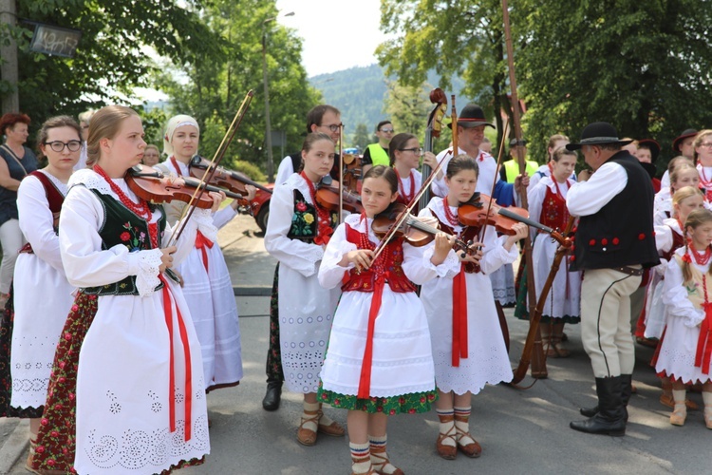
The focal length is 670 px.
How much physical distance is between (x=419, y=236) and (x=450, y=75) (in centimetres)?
2339

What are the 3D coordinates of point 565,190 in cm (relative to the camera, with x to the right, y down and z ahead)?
(191, -43, 612)

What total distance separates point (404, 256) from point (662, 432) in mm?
2273

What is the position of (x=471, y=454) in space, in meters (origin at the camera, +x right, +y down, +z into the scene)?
(0.69, 1.31, 4.04)

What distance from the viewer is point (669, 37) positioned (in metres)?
12.6

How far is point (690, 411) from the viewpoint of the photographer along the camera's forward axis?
487cm

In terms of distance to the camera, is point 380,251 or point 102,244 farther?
point 380,251

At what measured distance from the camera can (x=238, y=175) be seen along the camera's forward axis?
14.9 feet

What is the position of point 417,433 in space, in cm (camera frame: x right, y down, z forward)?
(40, 129, 441)

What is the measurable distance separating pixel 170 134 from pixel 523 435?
10.1 feet

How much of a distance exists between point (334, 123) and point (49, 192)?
188 centimetres

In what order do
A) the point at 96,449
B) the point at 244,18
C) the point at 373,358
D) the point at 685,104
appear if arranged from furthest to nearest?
the point at 244,18
the point at 685,104
the point at 373,358
the point at 96,449

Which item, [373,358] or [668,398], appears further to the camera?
[668,398]

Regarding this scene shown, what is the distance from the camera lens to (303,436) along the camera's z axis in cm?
418

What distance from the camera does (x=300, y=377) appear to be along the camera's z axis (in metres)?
4.21

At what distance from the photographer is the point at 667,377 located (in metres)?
4.98

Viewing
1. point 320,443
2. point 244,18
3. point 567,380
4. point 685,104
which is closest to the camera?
point 320,443

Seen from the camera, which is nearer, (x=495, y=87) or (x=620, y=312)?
(x=620, y=312)

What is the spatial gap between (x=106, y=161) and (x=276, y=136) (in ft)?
79.3

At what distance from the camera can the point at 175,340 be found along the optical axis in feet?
9.57

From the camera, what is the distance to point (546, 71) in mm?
14516

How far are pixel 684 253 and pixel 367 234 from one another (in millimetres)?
2600

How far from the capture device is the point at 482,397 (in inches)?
203
